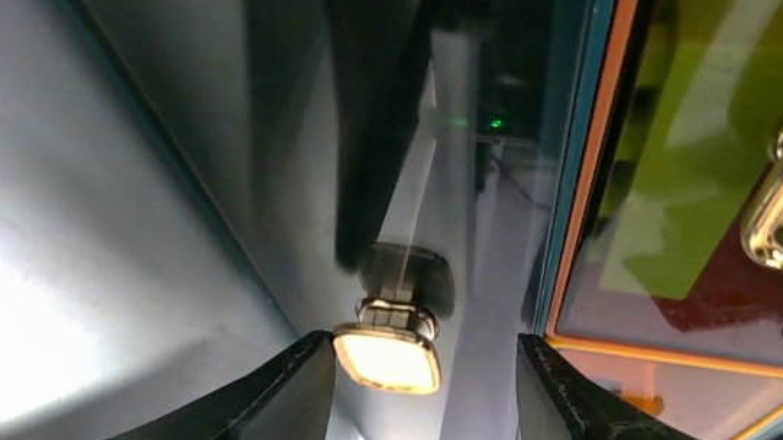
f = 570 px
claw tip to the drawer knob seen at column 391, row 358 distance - 0.5 inches
